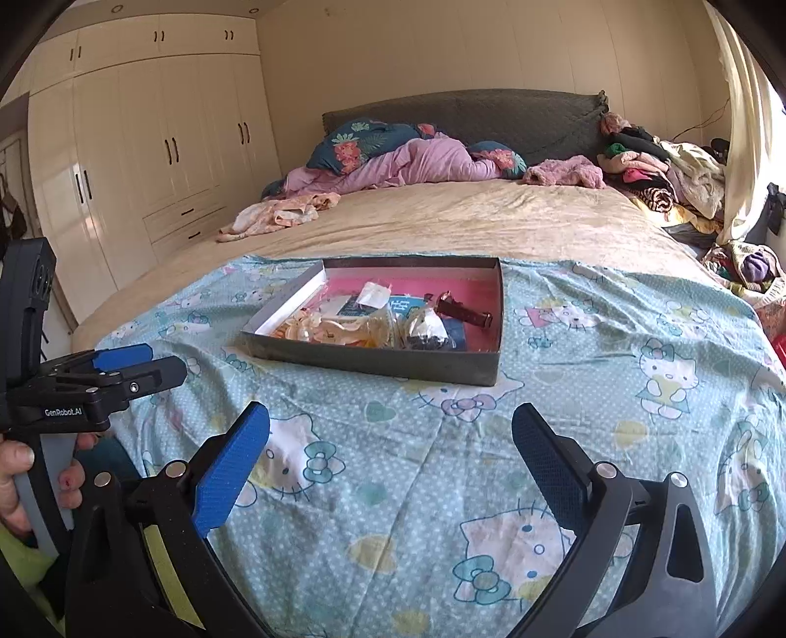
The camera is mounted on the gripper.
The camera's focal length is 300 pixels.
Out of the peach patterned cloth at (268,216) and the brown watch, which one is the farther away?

The peach patterned cloth.

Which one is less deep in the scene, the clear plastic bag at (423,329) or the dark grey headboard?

The clear plastic bag.

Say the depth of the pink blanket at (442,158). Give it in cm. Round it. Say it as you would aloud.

One hundred thirty-six centimetres.

